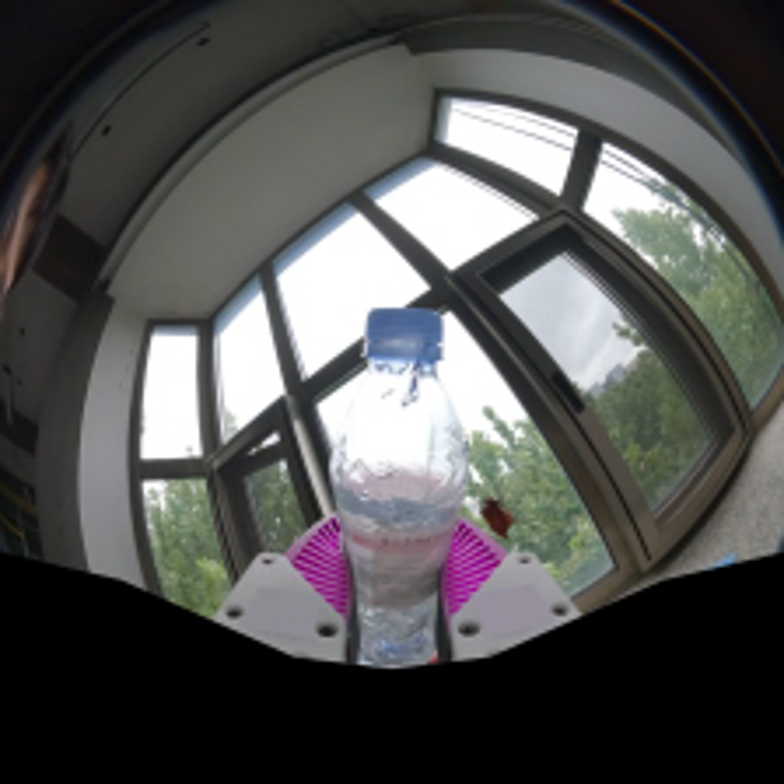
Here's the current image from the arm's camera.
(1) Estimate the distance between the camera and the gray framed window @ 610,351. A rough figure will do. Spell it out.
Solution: seventy-four centimetres
